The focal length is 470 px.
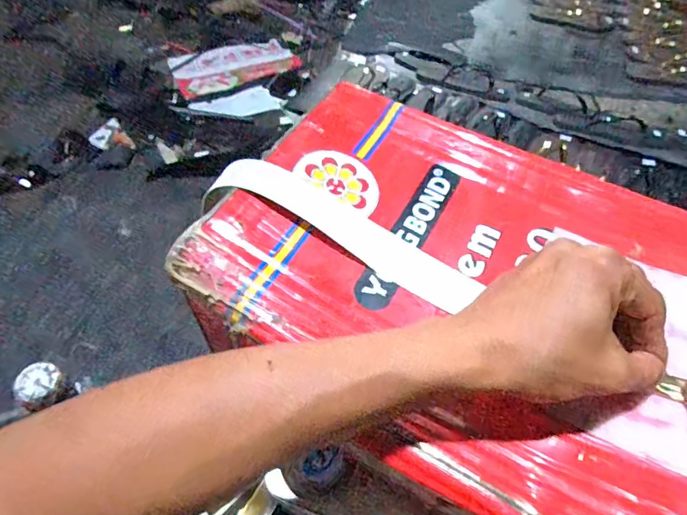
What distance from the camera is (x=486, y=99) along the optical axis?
1163 mm

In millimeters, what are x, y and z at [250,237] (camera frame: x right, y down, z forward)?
(-63, -13, 317)

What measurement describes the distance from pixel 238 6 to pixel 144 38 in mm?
276

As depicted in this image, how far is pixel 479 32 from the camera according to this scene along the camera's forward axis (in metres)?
1.40

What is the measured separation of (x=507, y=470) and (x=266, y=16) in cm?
138.2

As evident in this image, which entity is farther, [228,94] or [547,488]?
[228,94]

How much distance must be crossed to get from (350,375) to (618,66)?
4.997 ft

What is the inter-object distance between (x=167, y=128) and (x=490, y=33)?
997mm

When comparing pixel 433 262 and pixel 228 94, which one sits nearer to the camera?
pixel 433 262

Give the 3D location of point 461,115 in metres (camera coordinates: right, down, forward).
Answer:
(0.273, -0.329, 1.091)

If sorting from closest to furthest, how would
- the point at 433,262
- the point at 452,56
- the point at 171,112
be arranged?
the point at 433,262 → the point at 171,112 → the point at 452,56

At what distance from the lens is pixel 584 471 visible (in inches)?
10.14

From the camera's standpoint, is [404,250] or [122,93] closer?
[404,250]

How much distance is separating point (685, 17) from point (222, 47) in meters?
1.37

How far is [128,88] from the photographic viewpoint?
112.7 cm

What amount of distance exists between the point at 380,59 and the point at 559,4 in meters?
0.71

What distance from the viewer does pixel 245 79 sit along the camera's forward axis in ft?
3.92

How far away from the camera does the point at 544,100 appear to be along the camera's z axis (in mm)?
1178

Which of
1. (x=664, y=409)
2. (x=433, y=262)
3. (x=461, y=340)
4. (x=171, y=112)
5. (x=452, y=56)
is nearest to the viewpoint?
(x=461, y=340)

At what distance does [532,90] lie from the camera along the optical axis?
4.053 ft

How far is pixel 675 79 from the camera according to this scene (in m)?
1.30

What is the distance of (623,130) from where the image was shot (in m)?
1.09

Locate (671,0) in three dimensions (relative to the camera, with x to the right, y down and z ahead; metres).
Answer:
(1.030, -0.806, 1.478)
